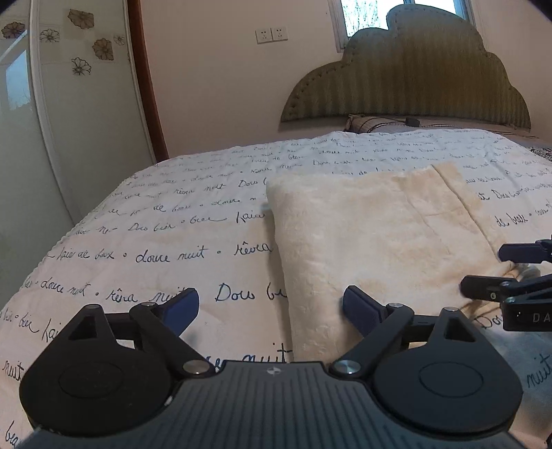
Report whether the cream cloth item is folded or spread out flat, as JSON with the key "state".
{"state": "folded"}

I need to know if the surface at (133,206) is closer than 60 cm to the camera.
Yes.

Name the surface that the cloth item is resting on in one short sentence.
It is resting on a bed with a white patterned cover.

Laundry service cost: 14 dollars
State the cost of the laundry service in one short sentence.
The laundry service costs 14 dollars.

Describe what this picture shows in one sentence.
A folded cream cloth item lies on a bed with a white patterned cover and a scalloped headboard, with black gripper fingers in the foreground.

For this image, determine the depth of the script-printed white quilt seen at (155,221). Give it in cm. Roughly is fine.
About 35 cm.

